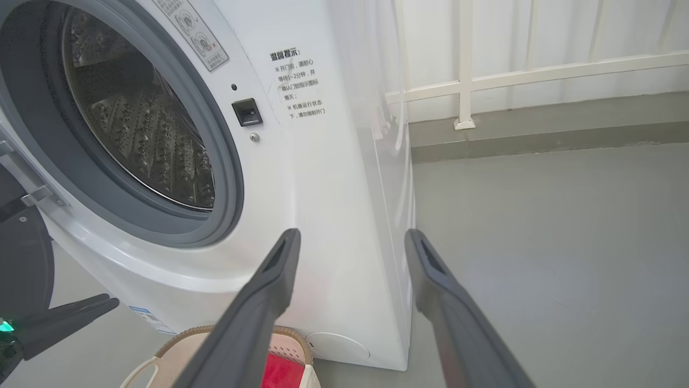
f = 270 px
Query: In terms of depth, which comes first from the camera: point (533,308) or point (626,215)? Reply in plain English.
Result: Between point (533,308) and point (626,215), the one closer to the camera is point (533,308).
Query: Does point (513,281) or point (206,94) sit farther from the camera? Reply in plain English.
Result: Out of point (513,281) and point (206,94), the one further from the camera is point (513,281).
Query: Compute the depth of point (267,193) in camera coordinates. In centimeters, please. No need to be exact. Reply in plain English.
Result: Along the camera's viewing axis, point (267,193) is 27 centimetres out.
Query: What's the distance from my viewpoint to point (125,343), in centimeters? No need to be exact. Reply in plain English.
Result: Point (125,343) has a depth from the camera of 59 centimetres.
Query: How far from the camera would you say point (165,172) is, in centimeters? No need to be exact. Reply in plain English.
Result: Relative to the camera, point (165,172) sits at a depth of 53 centimetres.
